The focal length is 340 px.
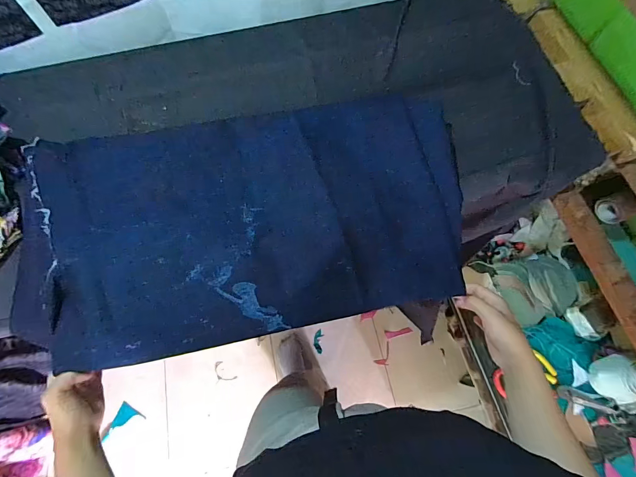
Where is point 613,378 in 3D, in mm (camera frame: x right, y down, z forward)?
(528, 251, 611)

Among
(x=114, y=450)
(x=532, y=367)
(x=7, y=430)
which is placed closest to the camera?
(x=532, y=367)

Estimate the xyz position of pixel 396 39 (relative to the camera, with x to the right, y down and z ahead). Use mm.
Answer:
(150, -381, 652)

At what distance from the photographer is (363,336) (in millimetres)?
1320

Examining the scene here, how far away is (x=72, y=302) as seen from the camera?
1.414 ft

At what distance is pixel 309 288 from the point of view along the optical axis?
48.2cm

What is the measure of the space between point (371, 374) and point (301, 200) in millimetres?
984

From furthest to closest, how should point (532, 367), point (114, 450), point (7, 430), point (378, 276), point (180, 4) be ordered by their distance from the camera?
1. point (114, 450)
2. point (180, 4)
3. point (7, 430)
4. point (378, 276)
5. point (532, 367)

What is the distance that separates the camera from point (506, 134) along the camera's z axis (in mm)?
570

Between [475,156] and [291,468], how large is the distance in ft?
1.66

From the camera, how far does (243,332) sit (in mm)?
483

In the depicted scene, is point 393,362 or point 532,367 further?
point 393,362

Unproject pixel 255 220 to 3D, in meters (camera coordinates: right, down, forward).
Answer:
(-0.090, -0.026, 0.495)

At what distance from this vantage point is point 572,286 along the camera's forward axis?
2.306 feet

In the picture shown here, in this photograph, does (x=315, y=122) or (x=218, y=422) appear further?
(x=218, y=422)

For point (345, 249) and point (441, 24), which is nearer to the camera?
point (345, 249)

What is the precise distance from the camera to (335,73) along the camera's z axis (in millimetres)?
636

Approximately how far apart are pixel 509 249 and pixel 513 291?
96 millimetres

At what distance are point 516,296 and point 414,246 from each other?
34.4cm

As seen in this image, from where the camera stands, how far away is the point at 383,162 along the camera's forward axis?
515 mm

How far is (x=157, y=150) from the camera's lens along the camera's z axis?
51.9 cm

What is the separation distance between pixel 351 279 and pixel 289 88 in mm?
384

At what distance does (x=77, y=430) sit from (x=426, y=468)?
40.5cm
